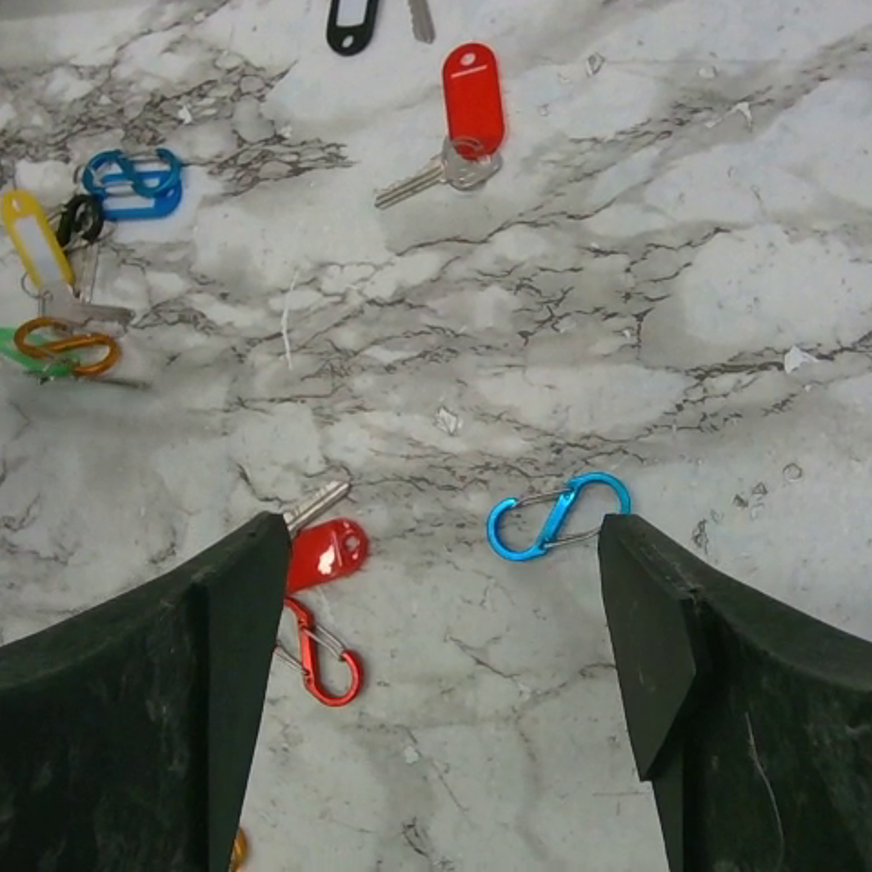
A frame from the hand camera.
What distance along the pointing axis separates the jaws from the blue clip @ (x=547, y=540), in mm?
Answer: 50 millimeters.
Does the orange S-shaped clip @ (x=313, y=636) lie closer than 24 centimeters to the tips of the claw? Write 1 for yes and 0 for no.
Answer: 1
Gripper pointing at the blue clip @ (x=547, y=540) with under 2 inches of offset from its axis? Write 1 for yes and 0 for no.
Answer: 0
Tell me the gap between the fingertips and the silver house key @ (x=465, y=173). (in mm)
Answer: 176 millimeters.
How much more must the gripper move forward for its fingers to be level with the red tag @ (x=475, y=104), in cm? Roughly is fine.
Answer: 20 centimeters.
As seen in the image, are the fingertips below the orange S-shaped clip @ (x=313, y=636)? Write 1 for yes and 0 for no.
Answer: 0.
